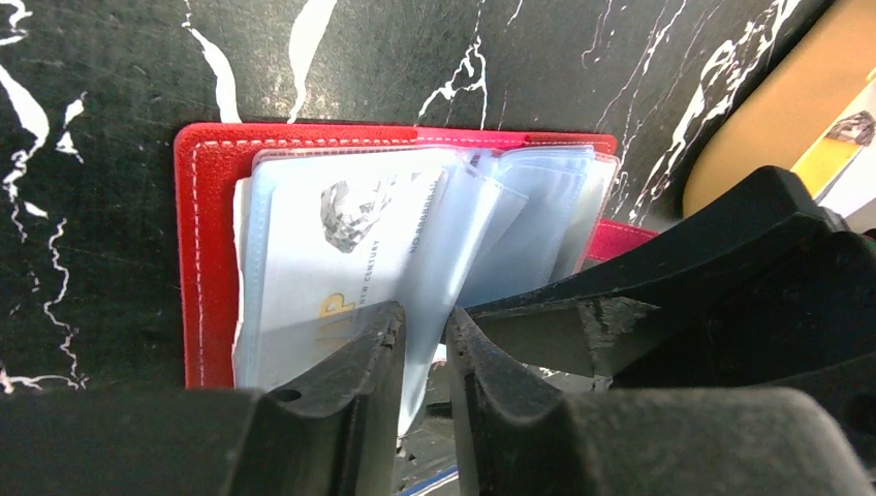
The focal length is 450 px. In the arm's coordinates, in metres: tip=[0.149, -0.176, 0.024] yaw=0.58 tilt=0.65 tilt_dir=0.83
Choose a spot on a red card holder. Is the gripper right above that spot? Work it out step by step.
Red card holder: at (206, 258)
Spot straight below the gripper: (422, 305)
Error right in the image: about -0.054 m
Error up in the image: about 0.044 m
Image right, in the arm's axes = (cos(yaw), sin(yaw)) = (cos(0.58), sin(0.58)) = (0.836, 0.548)
Image up, in the arm's axes = (-sin(yaw), cos(yaw)) = (-0.548, 0.836)
Move = error right * image right + error up * image up = -0.054 * (0.836, 0.548) + 0.044 * (-0.548, 0.836) = (-0.069, 0.007) m
Target = tip + move = (0.149, -0.176) + (-0.069, 0.007) = (0.080, -0.169) m
Distance to move = sqrt((-0.069)^2 + 0.007^2) = 0.069 m
Lined up (within 0.02 m)? 0.069 >= 0.02, so no
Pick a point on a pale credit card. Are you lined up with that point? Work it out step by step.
Pale credit card: at (331, 248)
Spot straight below the gripper: (422, 305)
Error right in the image: about -0.026 m
Error up in the image: about 0.036 m
Image right, in the arm's axes = (cos(yaw), sin(yaw)) = (cos(0.58), sin(0.58)) = (0.836, 0.548)
Image up, in the arm's axes = (-sin(yaw), cos(yaw)) = (-0.548, 0.836)
Move = error right * image right + error up * image up = -0.026 * (0.836, 0.548) + 0.036 * (-0.548, 0.836) = (-0.041, 0.016) m
Target = tip + move = (0.149, -0.176) + (-0.041, 0.016) = (0.108, -0.160) m
Distance to move = sqrt((-0.041)^2 + 0.016^2) = 0.044 m
Lined up (within 0.02 m)? 0.044 >= 0.02, so no
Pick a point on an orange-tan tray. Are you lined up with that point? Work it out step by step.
Orange-tan tray: at (785, 114)
Spot straight below the gripper: (422, 305)
Error right in the image: about 0.208 m
Error up in the image: about 0.018 m
Image right, in the arm's axes = (cos(yaw), sin(yaw)) = (cos(0.58), sin(0.58)) = (0.836, 0.548)
Image up, in the arm's axes = (-sin(yaw), cos(yaw)) = (-0.548, 0.836)
Move = error right * image right + error up * image up = 0.208 * (0.836, 0.548) + 0.018 * (-0.548, 0.836) = (0.164, 0.129) m
Target = tip + move = (0.149, -0.176) + (0.164, 0.129) = (0.313, -0.047) m
Distance to move = sqrt(0.164^2 + 0.129^2) = 0.209 m
Lined up (within 0.02 m)? 0.209 >= 0.02, so no
